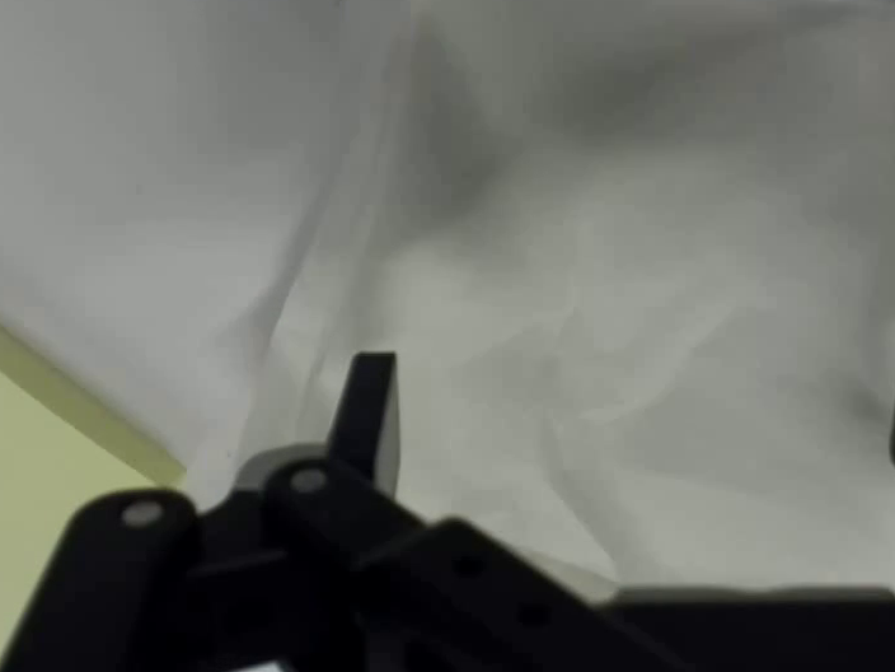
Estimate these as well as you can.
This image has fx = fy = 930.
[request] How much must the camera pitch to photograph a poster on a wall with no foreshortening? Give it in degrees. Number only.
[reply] 67
